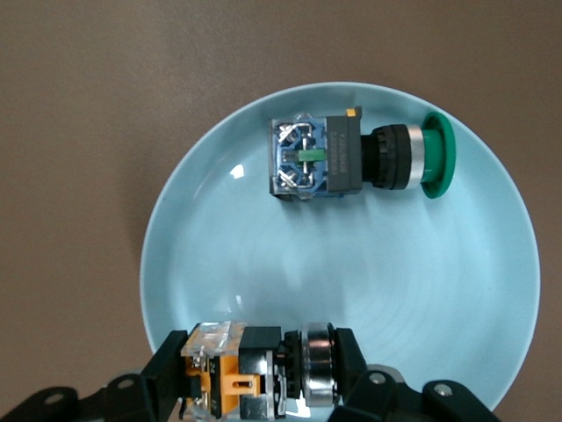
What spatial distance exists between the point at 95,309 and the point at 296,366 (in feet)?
0.37

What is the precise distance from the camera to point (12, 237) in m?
0.18

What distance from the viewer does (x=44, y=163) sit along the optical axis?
0.18m

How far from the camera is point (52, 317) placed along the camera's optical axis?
7.04 inches

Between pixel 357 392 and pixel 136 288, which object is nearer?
pixel 357 392

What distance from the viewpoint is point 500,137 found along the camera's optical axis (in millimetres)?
174

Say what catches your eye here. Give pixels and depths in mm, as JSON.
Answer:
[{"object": "orange switch", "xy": [247, 376], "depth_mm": 132}, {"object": "light blue plate", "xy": [457, 290], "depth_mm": 174}]

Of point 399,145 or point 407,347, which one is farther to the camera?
point 407,347

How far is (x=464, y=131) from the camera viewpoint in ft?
0.50

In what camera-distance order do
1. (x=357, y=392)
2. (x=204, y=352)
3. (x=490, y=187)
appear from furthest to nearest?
(x=490, y=187) > (x=204, y=352) > (x=357, y=392)

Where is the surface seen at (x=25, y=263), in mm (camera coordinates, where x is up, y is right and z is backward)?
(-26, -137, -178)

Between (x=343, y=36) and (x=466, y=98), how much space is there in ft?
0.23

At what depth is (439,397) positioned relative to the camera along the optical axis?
0.10 metres

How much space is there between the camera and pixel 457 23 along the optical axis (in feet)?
0.57

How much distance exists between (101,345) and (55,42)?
0.16 metres

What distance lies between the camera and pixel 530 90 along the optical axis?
0.17m

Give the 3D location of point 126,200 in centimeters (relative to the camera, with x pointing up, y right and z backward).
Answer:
(0.7, -8.2, -17.7)

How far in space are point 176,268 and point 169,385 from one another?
5.8 centimetres
